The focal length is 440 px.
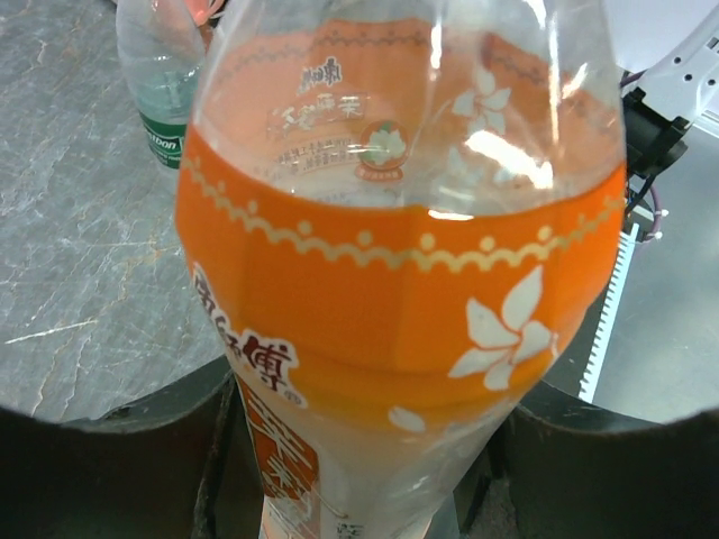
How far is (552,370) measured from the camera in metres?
0.431

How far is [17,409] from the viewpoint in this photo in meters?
0.337

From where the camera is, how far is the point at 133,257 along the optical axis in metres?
0.412

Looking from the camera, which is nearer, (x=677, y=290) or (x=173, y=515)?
(x=173, y=515)

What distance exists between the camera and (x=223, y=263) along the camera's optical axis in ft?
0.194

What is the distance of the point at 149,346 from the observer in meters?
0.376

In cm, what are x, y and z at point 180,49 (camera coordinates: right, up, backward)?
(-13.5, 16.1, -31.7)

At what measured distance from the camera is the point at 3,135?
1.470 ft

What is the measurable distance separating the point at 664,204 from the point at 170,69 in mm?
607

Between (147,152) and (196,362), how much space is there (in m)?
0.244

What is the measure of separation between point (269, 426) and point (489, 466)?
0.135 ft

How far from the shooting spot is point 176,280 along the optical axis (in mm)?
410

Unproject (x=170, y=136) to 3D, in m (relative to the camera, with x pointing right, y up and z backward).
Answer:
(-0.163, 0.113, -0.365)

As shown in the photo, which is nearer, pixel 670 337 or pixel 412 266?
pixel 412 266

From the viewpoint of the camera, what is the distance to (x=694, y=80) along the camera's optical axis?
15.27 inches

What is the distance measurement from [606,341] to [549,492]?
462mm

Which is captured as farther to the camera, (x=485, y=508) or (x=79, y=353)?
(x=79, y=353)
